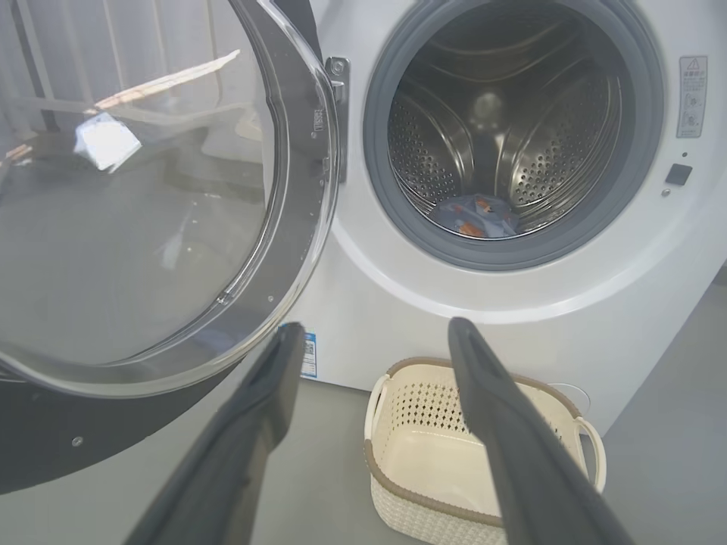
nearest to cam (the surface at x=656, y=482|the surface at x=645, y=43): The surface at x=645, y=43
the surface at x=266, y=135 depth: 305 millimeters
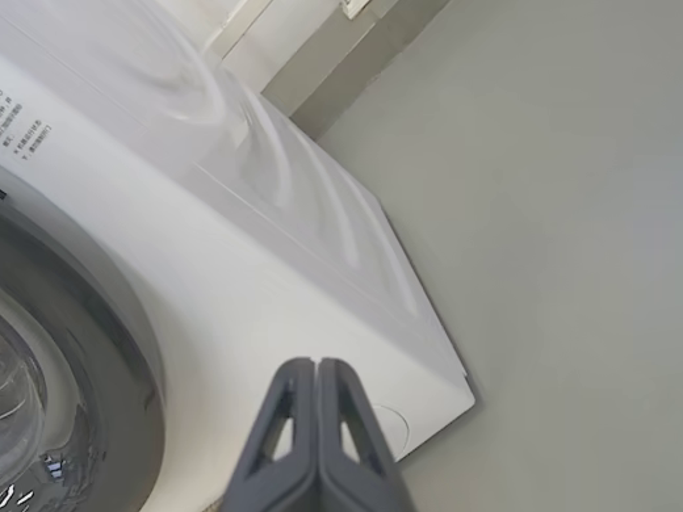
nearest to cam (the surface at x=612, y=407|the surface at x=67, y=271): The surface at x=67, y=271
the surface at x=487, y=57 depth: 944 millimeters
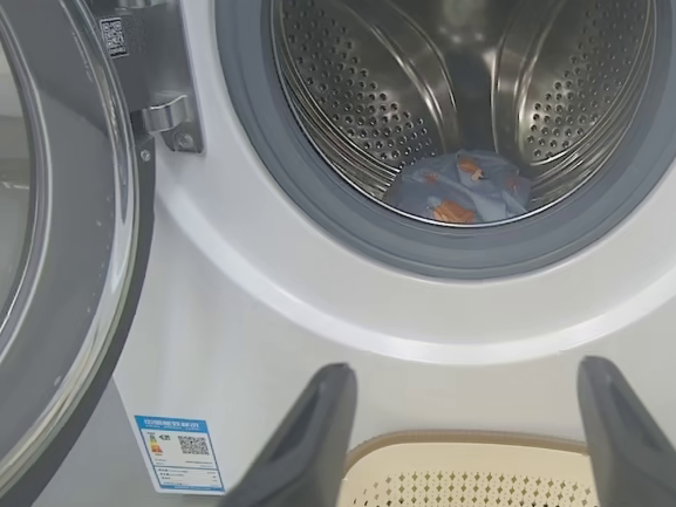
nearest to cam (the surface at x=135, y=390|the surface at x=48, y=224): The surface at x=48, y=224
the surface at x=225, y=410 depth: 535 millimeters
